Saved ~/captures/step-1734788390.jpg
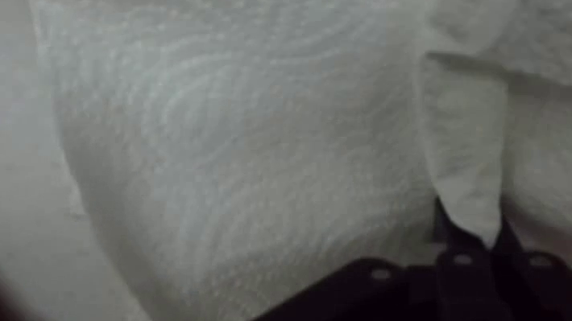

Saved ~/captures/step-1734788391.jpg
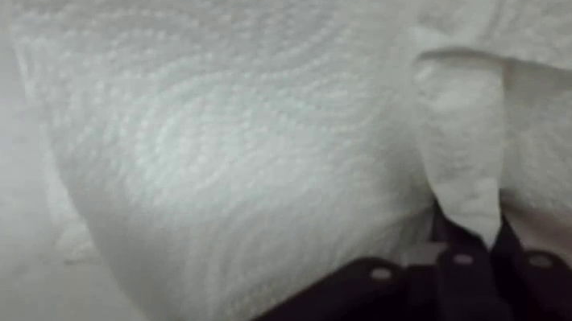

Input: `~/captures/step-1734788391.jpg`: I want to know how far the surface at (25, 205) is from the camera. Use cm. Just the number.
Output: 17.9
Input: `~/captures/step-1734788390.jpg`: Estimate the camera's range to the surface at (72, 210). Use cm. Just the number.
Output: 19.7
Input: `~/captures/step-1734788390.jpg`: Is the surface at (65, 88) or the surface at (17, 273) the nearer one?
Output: surface at (65, 88)
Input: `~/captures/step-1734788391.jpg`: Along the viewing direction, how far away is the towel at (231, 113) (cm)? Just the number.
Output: 14.9
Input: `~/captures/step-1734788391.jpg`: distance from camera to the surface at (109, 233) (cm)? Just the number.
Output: 16.5
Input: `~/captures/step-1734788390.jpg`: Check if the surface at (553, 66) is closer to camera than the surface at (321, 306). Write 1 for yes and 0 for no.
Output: 0
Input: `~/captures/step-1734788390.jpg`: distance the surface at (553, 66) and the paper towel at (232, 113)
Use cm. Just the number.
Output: 7.7
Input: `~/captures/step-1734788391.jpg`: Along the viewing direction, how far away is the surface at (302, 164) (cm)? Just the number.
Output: 15.2
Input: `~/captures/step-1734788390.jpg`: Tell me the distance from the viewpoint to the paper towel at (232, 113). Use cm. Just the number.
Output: 14.8
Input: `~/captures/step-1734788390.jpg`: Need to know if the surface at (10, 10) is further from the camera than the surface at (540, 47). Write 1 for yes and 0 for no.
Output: 1
